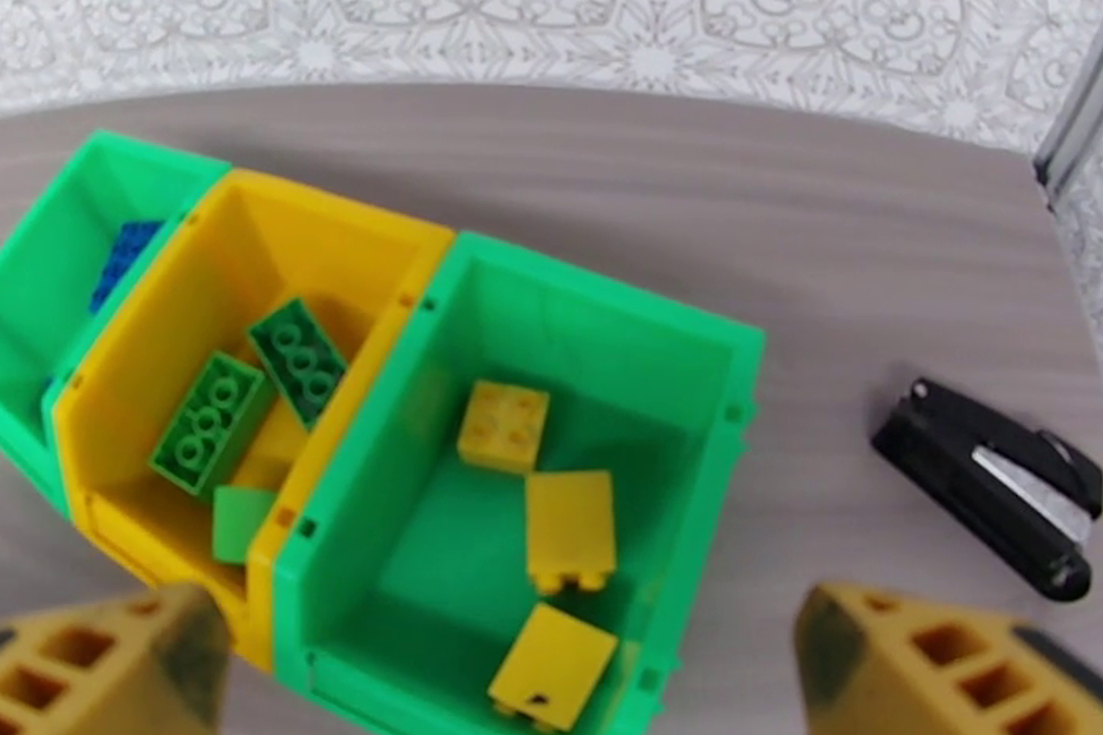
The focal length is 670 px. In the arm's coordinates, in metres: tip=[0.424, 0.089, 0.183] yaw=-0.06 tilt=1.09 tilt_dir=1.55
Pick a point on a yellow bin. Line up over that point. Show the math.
Yellow bin: pixel (351, 231)
Where the gripper would land: (554, 676)
Offset right in the picture: about -0.077 m
Offset up in the picture: about 0.165 m
Picture right, in the arm's axes = (cos(yaw), sin(yaw)) = (cos(-0.06), sin(-0.06)) = (0.998, -0.060)
Picture up, in the arm's axes = (-sin(yaw), cos(yaw)) = (0.060, 0.998)
Move = offset right * picture right + offset up * picture up = -0.077 * (0.998, -0.060) + 0.165 * (0.060, 0.998) = (-0.067, 0.169) m
Target = tip + move = (0.424, 0.089) + (-0.067, 0.169) = (0.357, 0.258) m
Length of the move = sqrt((-0.067)^2 + 0.169^2) = 0.182 m
Already lined up (within 0.02 m)? 0.182 >= 0.02, so no
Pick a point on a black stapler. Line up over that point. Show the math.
Black stapler: pixel (991, 482)
Where the gripper would land: (554, 676)
Offset right in the picture: about 0.199 m
Offset up in the picture: about 0.053 m
Picture right, in the arm's axes = (cos(yaw), sin(yaw)) = (cos(-0.06), sin(-0.06)) = (0.998, -0.060)
Picture up, in the arm's axes = (-sin(yaw), cos(yaw)) = (0.060, 0.998)
Move = offset right * picture right + offset up * picture up = 0.199 * (0.998, -0.060) + 0.053 * (0.060, 0.998) = (0.202, 0.041) m
Target = tip + move = (0.424, 0.089) + (0.202, 0.041) = (0.626, 0.130) m
Length of the move = sqrt(0.202^2 + 0.041^2) = 0.206 m
Already lined up (within 0.02 m)? 0.206 >= 0.02, so no
